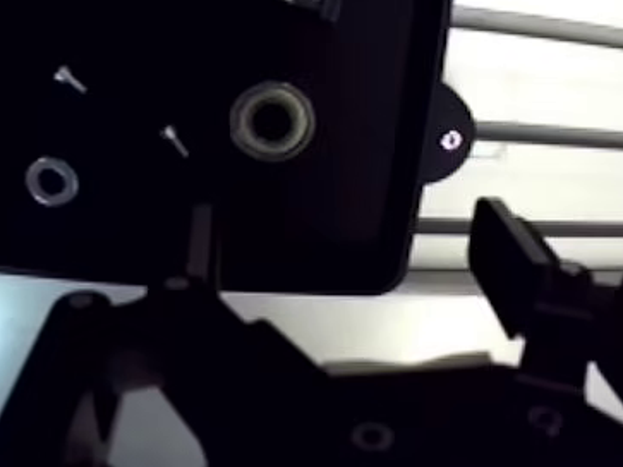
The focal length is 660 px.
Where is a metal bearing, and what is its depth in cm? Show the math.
Position in the image: (47, 165)
Edge pixels: (32, 163), (70, 200)
Size in the image = √((70 - 32)² + (200 - 163)²) = 53 px
Actual size ≈ 2.3 cm
Distance from the camera = focal length × actual size / size in the image = 660 × 2.3 / 53 = 28.6 cm
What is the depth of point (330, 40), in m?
0.252
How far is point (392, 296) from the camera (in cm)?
31.1
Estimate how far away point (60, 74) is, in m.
0.259
